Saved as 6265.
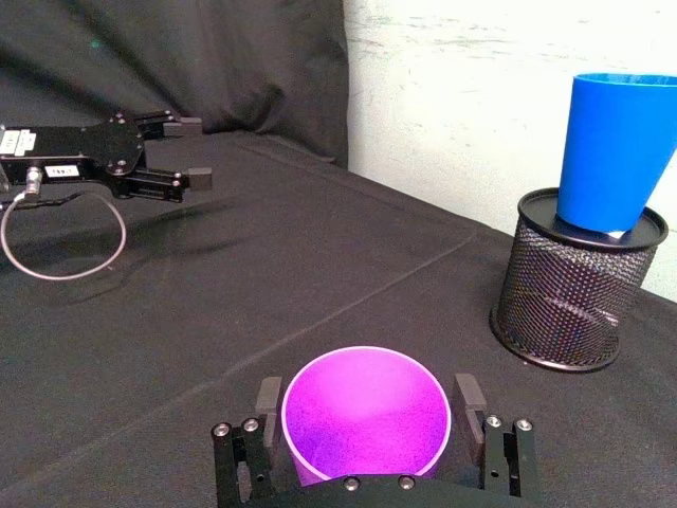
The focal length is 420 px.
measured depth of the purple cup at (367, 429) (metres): 0.173
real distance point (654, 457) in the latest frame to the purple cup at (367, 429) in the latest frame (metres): 0.171
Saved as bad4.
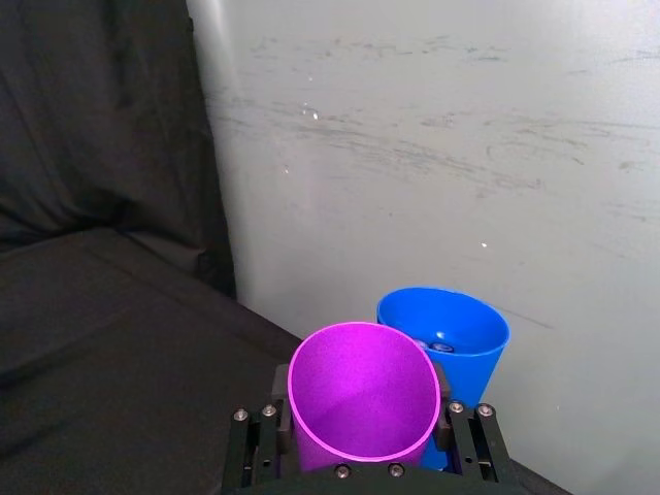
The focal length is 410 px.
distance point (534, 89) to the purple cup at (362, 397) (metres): 0.421
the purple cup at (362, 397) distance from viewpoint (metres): 0.170
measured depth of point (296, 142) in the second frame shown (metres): 0.736
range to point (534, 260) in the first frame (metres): 0.258
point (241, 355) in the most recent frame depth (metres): 0.437
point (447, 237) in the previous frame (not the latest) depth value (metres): 0.439
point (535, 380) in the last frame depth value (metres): 0.577
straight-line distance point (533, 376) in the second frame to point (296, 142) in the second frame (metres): 0.538
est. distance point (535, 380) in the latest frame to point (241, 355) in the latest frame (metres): 0.420
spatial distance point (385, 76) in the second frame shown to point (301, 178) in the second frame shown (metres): 0.260
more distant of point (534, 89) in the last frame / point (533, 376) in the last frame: point (533, 376) in the last frame
